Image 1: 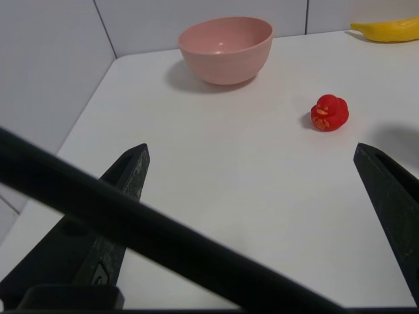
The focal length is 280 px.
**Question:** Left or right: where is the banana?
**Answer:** right

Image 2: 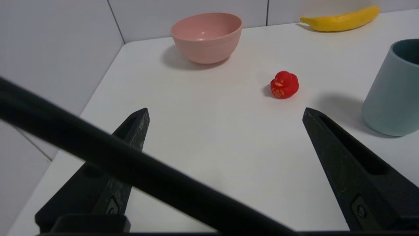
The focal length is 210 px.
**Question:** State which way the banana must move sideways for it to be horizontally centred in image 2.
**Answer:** left

